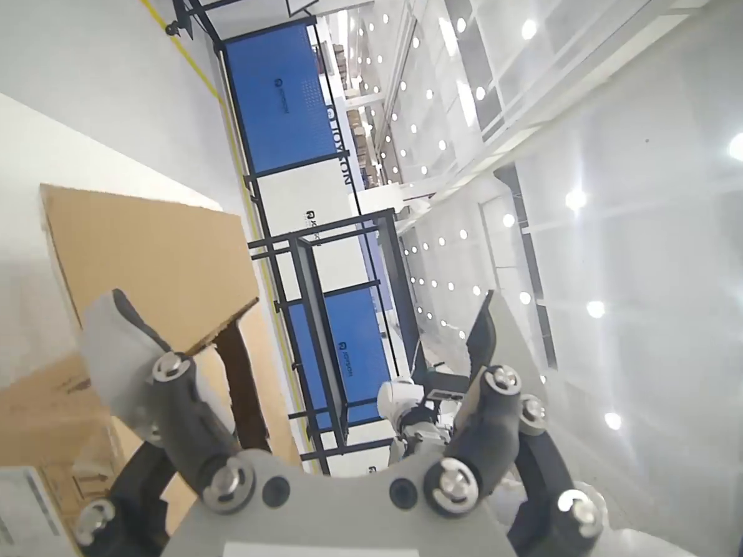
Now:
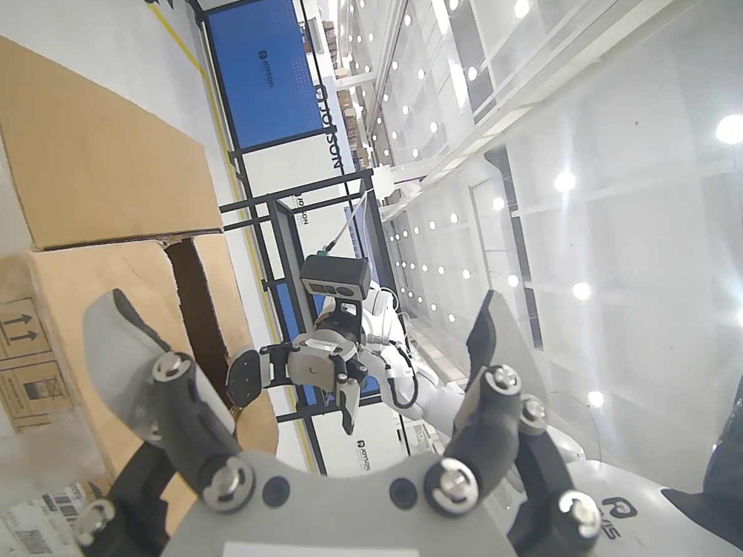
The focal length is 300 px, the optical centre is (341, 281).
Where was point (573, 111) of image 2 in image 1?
[583, 130]
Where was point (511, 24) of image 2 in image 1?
[518, 45]
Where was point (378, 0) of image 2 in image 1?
[387, 23]
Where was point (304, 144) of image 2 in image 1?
[317, 168]
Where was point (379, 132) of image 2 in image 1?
[388, 150]
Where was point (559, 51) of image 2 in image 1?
[567, 71]
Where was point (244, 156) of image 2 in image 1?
[259, 180]
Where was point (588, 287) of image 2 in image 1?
[602, 305]
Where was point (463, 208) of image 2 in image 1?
[473, 224]
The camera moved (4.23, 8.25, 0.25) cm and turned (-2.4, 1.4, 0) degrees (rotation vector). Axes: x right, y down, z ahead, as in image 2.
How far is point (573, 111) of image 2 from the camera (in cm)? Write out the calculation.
Same point in image 1: (583, 130)
Lens distortion: too large to triangulate
Depth: about 401.8 cm
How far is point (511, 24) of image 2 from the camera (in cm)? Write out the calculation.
Same point in image 1: (518, 45)
Lens distortion: too large to triangulate
Depth: about 374.9 cm
